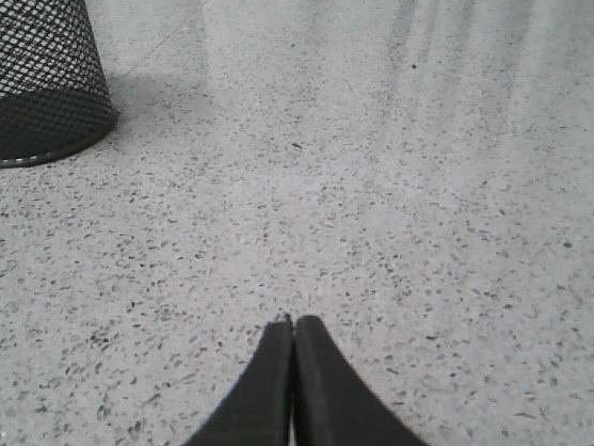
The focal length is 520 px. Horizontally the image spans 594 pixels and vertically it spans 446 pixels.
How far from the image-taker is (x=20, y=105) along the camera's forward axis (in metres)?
0.241

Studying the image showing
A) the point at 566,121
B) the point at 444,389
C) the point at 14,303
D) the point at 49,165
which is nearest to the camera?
the point at 444,389

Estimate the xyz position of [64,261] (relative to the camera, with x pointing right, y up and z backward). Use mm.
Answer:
(-87, -15, -197)

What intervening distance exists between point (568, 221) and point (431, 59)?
0.568 feet

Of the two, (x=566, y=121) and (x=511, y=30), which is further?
(x=511, y=30)

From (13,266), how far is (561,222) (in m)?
0.211

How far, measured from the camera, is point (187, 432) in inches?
5.60

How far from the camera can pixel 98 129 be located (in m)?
0.268

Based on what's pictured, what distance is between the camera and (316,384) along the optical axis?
0.280 ft

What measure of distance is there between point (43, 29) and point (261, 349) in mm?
201

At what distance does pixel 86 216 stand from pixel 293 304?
0.101m

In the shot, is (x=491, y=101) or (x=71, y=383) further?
(x=491, y=101)

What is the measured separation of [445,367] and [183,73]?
25.5cm

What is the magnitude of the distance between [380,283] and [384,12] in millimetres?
311

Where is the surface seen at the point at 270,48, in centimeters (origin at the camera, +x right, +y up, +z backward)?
(-1.9, 12.3, -36.6)

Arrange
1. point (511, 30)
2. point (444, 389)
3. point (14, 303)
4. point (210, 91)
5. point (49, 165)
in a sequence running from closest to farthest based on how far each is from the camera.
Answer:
point (444, 389) → point (14, 303) → point (49, 165) → point (210, 91) → point (511, 30)

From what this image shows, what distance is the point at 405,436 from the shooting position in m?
0.070

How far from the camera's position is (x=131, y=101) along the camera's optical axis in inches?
11.99

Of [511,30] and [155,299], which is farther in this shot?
[511,30]

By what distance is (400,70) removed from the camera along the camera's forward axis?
331 millimetres

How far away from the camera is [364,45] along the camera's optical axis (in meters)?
0.368

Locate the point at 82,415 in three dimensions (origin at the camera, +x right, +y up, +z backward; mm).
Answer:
(-60, -53, -147)

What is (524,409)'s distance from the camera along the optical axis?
146 mm
